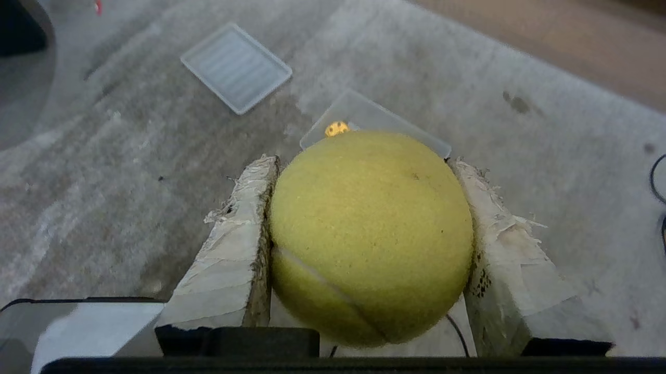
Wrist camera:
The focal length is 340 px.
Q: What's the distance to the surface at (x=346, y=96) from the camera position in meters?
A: 0.822
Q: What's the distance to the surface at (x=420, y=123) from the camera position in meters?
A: 0.780
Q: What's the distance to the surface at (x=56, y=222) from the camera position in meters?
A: 0.737
